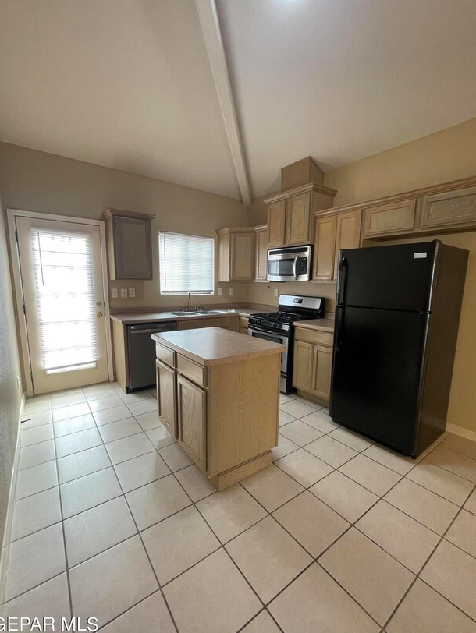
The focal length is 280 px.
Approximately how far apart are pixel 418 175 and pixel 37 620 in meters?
4.08

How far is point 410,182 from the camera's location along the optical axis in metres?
2.81

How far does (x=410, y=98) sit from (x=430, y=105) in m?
0.18

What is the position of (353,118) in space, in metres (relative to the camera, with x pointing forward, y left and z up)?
(2.78, -1.15, 1.96)

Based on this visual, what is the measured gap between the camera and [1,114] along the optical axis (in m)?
2.64

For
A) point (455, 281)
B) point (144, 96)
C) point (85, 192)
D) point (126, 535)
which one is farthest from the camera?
point (85, 192)

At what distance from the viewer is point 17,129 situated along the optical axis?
2799mm

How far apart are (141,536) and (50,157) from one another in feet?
12.3

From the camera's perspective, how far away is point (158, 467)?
2.08 meters

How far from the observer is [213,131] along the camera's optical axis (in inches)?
132

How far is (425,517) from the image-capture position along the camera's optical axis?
5.45 ft

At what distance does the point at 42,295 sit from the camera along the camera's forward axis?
3.20 m

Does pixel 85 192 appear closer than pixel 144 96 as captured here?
No

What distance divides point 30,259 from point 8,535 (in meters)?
2.64

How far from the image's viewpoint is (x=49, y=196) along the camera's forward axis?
10.4ft

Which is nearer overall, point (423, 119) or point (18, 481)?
point (18, 481)

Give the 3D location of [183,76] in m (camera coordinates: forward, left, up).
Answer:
(2.64, 0.51, 2.24)

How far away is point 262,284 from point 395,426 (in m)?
2.96

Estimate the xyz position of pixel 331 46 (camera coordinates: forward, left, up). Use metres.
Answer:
(2.24, -0.74, 2.14)

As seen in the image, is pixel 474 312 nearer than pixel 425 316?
No

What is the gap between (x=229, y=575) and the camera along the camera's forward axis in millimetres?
1319

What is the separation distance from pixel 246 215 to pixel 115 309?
2.73 meters

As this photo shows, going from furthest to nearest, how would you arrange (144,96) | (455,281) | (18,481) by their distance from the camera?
(144,96) > (455,281) > (18,481)
